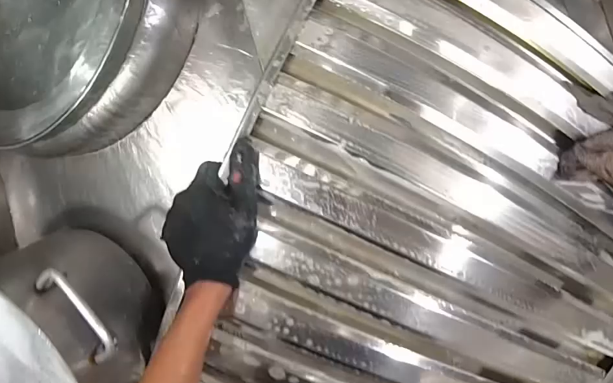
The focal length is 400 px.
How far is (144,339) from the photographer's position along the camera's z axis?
46.2 centimetres

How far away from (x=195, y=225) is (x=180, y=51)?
22.2cm

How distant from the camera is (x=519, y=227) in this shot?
0.42 meters

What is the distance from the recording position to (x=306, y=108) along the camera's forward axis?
0.41 metres

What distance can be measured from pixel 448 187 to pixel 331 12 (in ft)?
0.75

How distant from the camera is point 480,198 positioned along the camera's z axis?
16.35 inches

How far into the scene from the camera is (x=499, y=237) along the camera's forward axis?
1.368 ft

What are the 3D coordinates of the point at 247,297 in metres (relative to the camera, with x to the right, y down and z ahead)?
(-0.068, 0.119, 0.437)

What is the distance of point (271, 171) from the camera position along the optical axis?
1.363 feet

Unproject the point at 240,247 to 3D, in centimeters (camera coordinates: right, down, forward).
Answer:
(-6.7, 5.6, 39.6)

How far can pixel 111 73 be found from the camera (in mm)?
367

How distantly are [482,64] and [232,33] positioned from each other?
29.8 cm

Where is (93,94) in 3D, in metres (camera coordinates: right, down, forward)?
(-0.219, -0.103, 0.361)

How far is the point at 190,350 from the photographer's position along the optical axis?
13.93 inches

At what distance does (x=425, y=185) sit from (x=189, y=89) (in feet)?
1.00

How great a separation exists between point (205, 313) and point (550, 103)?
434 millimetres

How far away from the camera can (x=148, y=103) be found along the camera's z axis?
45.4 centimetres
